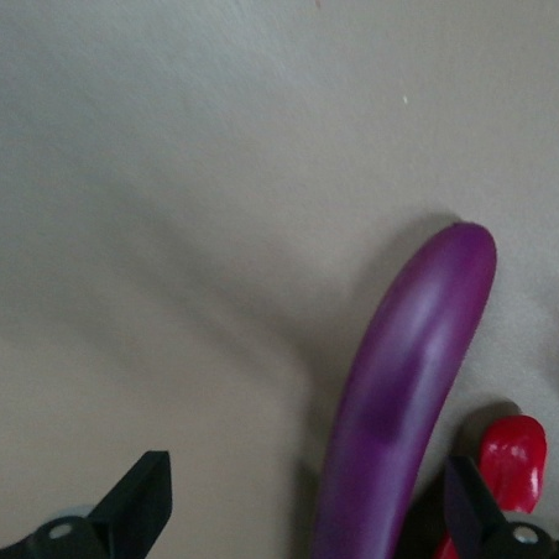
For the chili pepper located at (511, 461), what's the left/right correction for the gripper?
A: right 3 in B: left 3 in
A
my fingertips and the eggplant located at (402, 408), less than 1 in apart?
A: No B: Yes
A
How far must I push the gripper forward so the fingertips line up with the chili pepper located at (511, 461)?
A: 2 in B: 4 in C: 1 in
C
